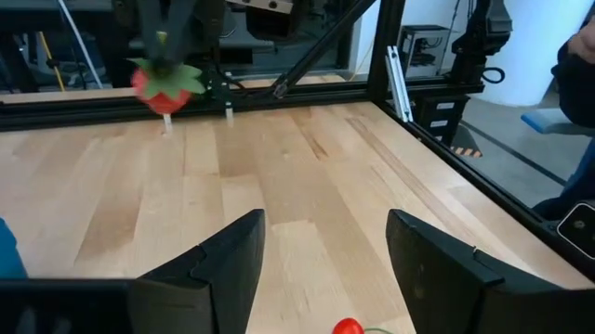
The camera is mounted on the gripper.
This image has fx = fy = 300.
<question>How far sideways must you move the gripper to be aligned with the red strawberry seen at column 166, row 83? Reply in plain English.</question>
<answer>My estimate is 3.5 inches to the left.</answer>
<question>If we only count the gripper's forward direction, how far is the red strawberry seen at column 166, row 83 from the fingertips? Reply in plain English.</question>
<answer>The red strawberry seen at column 166, row 83 is 3.3 inches ahead.</answer>
